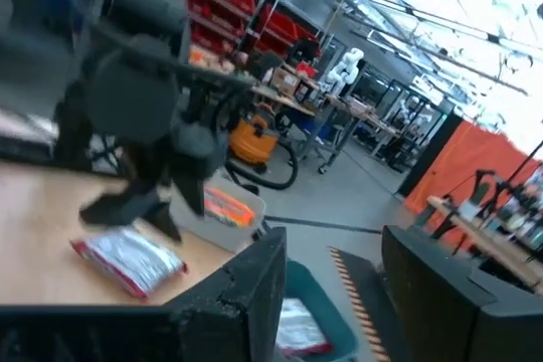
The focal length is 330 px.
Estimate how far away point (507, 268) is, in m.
2.371
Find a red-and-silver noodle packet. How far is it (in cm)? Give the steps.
Pixel: (136, 261)
Opposite edges: (112, 277), (143, 237)
Span in pixels = sqrt((143 - 112)**2 + (277 - 237)**2) = 51 px
True span ~ 7.5 cm
Distance = focal length * true span / span in pixels = 330 * 7.5 / 51 = 48.5 cm
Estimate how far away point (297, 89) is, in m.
3.944
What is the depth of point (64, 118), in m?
0.573
